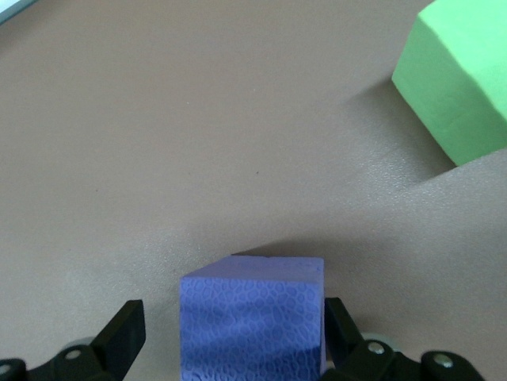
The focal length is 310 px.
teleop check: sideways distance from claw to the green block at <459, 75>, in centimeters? 8.6 centimeters right
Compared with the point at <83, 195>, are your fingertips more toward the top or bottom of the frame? bottom
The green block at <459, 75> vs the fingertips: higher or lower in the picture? higher
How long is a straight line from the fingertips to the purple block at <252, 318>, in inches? 1.9 inches
